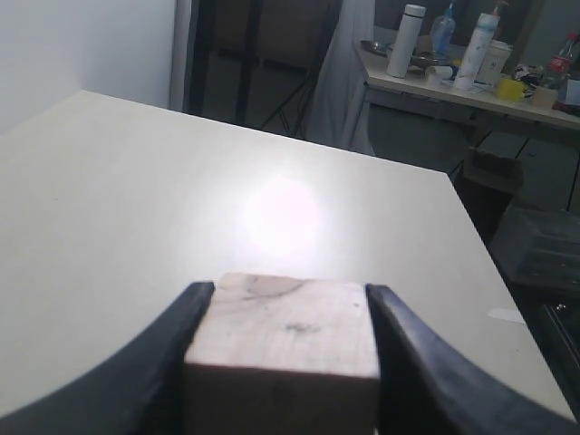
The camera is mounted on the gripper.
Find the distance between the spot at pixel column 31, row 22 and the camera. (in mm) The camera is separated from the spot at pixel column 31, row 22 by 617 millimeters.
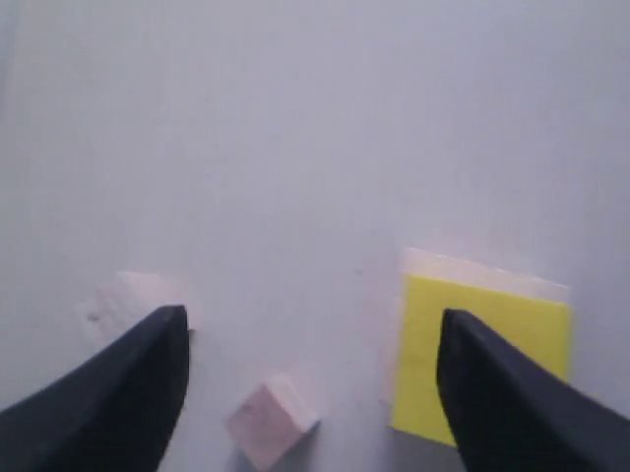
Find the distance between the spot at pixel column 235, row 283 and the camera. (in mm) The camera is separated from the spot at pixel column 235, row 283 by 357 millimeters.
